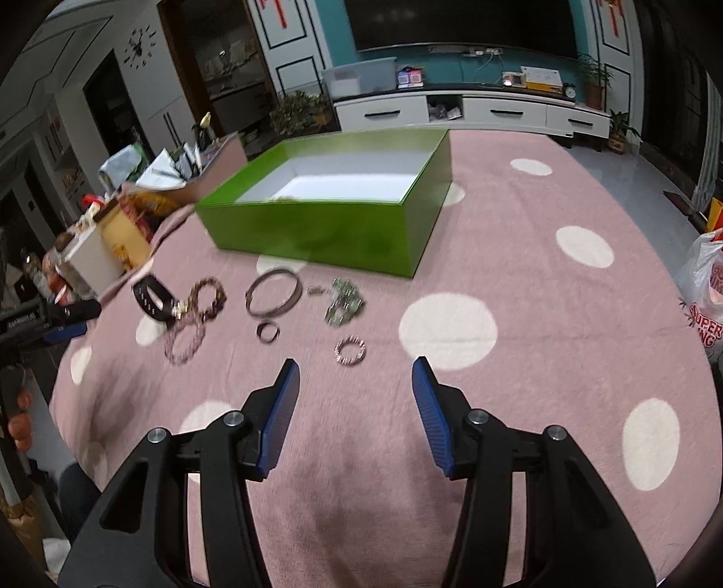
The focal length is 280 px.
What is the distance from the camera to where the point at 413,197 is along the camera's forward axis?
0.647 feet

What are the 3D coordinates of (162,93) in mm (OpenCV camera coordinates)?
(-1906, -1952, 1654)

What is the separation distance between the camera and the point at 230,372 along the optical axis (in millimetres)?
206

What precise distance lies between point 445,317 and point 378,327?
0.167 ft

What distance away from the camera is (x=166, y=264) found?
367 millimetres

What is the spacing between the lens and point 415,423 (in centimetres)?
15.3

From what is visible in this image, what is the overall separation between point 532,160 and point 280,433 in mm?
495

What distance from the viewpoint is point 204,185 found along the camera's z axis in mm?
470

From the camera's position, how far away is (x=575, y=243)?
218 mm

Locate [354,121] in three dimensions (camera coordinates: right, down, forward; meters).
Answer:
(-0.019, -1.140, 1.599)

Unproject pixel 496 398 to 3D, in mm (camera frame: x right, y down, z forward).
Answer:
(87, 65, 150)

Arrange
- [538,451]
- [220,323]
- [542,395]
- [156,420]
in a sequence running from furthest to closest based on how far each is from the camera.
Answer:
[220,323]
[156,420]
[542,395]
[538,451]

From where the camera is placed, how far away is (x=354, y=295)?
0.723ft

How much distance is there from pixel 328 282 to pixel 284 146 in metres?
0.299

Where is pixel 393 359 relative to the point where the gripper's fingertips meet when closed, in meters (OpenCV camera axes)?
(0.024, 0.009, 0.058)

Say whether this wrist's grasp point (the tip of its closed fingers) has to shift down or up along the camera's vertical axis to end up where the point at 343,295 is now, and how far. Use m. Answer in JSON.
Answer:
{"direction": "up", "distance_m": 0.035}

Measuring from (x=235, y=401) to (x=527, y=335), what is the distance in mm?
223

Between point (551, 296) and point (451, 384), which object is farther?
point (551, 296)

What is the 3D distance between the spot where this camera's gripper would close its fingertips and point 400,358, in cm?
6.4

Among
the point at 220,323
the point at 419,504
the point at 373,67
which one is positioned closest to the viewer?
the point at 419,504

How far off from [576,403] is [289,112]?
2.142 meters

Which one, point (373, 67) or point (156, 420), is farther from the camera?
point (373, 67)

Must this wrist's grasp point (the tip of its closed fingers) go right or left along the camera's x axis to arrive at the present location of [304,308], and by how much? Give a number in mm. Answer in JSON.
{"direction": "left", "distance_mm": 47}

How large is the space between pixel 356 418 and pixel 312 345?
0.069 meters

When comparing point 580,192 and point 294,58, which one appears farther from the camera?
point 294,58

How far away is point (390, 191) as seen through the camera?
34.4 cm

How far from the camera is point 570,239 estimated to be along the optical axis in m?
0.223
